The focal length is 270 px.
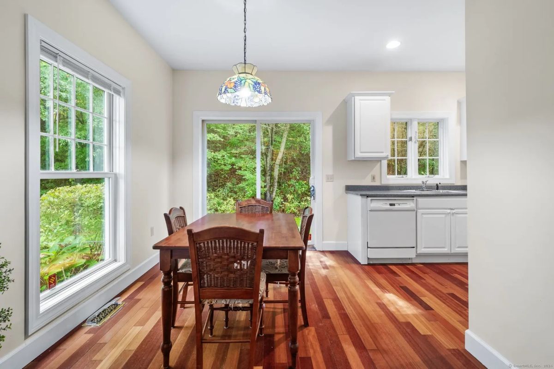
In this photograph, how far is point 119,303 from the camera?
235 centimetres

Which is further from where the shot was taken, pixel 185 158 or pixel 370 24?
pixel 185 158

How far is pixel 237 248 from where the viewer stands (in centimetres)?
139

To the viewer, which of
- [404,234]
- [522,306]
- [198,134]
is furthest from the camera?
[198,134]

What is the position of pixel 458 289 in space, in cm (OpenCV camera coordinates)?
(182, 106, 265)

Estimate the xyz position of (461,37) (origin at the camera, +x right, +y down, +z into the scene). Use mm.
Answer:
(2154, -1719, 3088)

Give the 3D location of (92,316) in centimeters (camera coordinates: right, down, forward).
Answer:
(-147, 105, 211)

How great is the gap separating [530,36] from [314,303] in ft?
7.40

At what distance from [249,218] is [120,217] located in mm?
1323

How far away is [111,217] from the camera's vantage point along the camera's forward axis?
102 inches

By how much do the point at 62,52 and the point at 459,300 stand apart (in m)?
3.83

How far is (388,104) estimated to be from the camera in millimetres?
3693

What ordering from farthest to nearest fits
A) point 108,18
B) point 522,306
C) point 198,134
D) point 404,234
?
point 198,134 → point 404,234 → point 108,18 → point 522,306

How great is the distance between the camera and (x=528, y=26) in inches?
50.3

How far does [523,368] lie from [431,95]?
372 cm

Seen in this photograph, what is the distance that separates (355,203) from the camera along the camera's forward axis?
3650mm

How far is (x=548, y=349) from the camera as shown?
3.95 feet

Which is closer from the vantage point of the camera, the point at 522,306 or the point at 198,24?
the point at 522,306

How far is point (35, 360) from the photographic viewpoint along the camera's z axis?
5.26 feet

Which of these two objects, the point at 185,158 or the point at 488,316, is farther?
the point at 185,158

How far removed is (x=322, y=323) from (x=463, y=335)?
0.97m

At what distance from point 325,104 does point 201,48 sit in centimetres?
189

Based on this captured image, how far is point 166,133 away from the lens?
3777 millimetres
